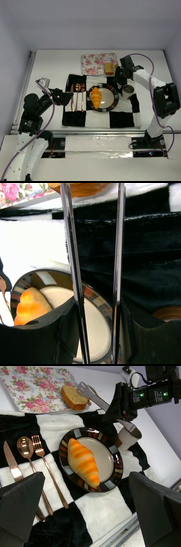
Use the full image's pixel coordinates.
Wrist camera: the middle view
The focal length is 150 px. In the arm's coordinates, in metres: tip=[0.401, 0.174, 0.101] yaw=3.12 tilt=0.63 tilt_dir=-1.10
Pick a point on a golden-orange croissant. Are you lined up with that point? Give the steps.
Golden-orange croissant: pixel (31, 303)
Going straight down, the gripper lands at: (112, 278)
Gap right in the picture ≈ -0.125 m
Gap up in the picture ≈ -0.048 m
Picture right, in the arm's axes = (cos(yaw), sin(yaw)) = (cos(3.12), sin(3.12)) = (-1.000, 0.022)
Picture up, in the arm's axes = (-sin(yaw), cos(yaw)) = (-0.022, -1.000)
Move = gap right × picture right + gap up × picture up = -0.125 × (-1.000, 0.022) + (-0.048) × (-0.022, -1.000) = (0.126, 0.045) m
Goal = tip + move = (0.401, 0.174) + (0.126, 0.045) = (0.527, 0.219) m
Length of the move = √(0.126² + 0.045²) = 0.134 m
Lined up (within 0.02 m)? 0.134 ≥ 0.02, so no
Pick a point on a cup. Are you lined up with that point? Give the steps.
Cup: pixel (174, 313)
Going straight down, the gripper lands at: (112, 278)
Gap right in the picture ≈ 0.077 m
Gap up in the picture ≈ -0.034 m
Picture right, in the arm's axes = (cos(yaw), sin(yaw)) = (cos(3.12), sin(3.12)) = (-1.000, 0.022)
Picture up, in the arm's axes = (-sin(yaw), cos(yaw)) = (-0.022, -1.000)
Move = gap right × picture right + gap up × picture up = 0.077 × (-1.000, 0.022) + (-0.034) × (-0.022, -1.000) = (-0.076, 0.036) m
Goal = tip + move = (0.401, 0.174) + (-0.076, 0.036) = (0.325, 0.210) m
Length of the move = √((-0.076)² + 0.036²) = 0.084 m
Lined up (within 0.02 m)? 0.084 ≥ 0.02, so no
